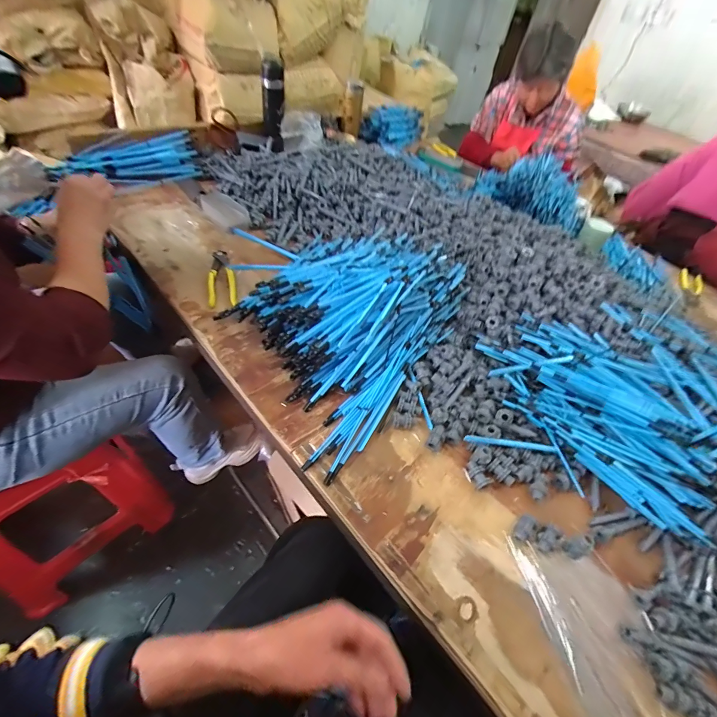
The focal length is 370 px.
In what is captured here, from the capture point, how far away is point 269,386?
578 millimetres

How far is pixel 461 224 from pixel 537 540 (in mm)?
655

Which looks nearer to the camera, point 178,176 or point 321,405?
point 321,405

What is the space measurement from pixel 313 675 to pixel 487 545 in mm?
255

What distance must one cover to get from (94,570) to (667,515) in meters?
1.249

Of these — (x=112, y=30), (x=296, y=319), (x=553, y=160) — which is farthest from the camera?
(x=112, y=30)

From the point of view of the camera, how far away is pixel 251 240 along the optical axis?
0.791 m

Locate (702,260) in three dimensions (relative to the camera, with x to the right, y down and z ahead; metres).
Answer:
(0.971, -0.277, 1.033)

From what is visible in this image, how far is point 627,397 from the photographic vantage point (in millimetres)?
568

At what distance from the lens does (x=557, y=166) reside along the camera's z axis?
1.063 meters

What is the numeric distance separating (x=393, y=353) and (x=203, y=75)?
7.772ft

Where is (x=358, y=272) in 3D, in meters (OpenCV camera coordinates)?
(-0.001, -0.148, 0.632)

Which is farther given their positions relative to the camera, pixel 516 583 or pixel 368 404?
pixel 368 404

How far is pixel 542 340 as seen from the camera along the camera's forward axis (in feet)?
2.108

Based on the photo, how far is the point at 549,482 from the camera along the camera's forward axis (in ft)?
1.745

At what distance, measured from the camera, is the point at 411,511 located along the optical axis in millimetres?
480

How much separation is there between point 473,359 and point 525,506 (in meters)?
0.240

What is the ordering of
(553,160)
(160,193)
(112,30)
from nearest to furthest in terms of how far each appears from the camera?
(160,193) → (553,160) → (112,30)

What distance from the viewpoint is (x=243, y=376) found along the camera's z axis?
581 mm

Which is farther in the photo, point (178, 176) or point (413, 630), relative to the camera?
point (178, 176)

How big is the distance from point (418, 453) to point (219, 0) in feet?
8.034

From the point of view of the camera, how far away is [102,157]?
2.946ft

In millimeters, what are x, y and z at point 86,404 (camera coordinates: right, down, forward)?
(-487, 82, 656)
